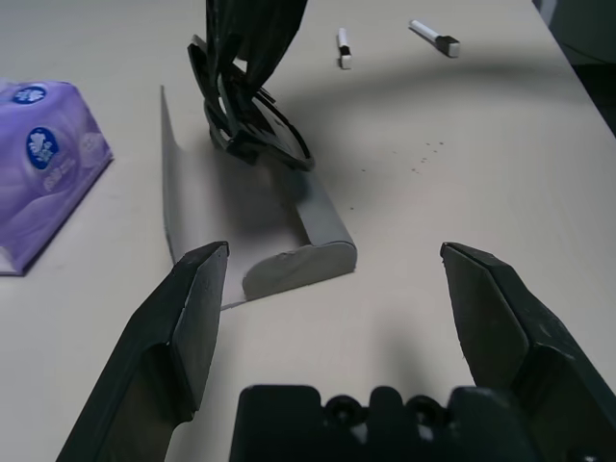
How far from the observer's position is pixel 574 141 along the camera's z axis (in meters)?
0.256

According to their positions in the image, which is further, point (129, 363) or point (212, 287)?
point (212, 287)

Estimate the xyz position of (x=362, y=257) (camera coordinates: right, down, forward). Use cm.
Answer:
(2.8, 1.4, 19.9)

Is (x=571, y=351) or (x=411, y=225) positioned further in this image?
(x=411, y=225)

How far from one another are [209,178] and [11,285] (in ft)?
0.426

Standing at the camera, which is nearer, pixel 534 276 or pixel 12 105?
pixel 534 276

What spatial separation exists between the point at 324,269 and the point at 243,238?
0.057m

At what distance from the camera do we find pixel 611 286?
0.172 metres

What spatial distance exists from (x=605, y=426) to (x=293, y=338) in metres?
0.121

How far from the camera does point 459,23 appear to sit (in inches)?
18.07

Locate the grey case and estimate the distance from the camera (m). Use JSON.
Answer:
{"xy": [289, 226], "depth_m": 0.221}

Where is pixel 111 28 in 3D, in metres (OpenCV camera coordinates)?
(-0.309, -0.317, 0.587)

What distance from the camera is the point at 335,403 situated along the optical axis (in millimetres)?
61

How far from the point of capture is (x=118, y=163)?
0.950ft

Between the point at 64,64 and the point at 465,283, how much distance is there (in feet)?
1.822

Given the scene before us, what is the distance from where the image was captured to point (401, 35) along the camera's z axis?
447mm

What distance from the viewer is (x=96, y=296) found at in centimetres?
19.6

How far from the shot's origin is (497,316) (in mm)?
90
